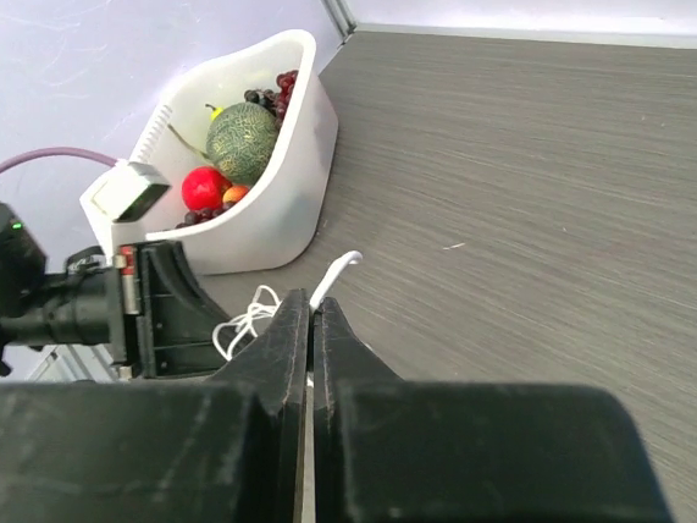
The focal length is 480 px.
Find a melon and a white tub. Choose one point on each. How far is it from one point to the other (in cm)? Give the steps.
Melon: at (243, 132), depth ≈ 66.1 cm
White tub: at (267, 227), depth ≈ 56.1 cm
Difference across the image ≈ 14.3 cm
Depth difference = 66.1 − 56.1 = 10.0 cm
Total distance = √(difference across the image² + depth difference²) = √(14.3² + 10.0²) = 17.4 cm
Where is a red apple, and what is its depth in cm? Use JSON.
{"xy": [205, 185], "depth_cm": 71.2}
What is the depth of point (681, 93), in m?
0.502
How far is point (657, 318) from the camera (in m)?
0.402
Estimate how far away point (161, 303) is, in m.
0.355
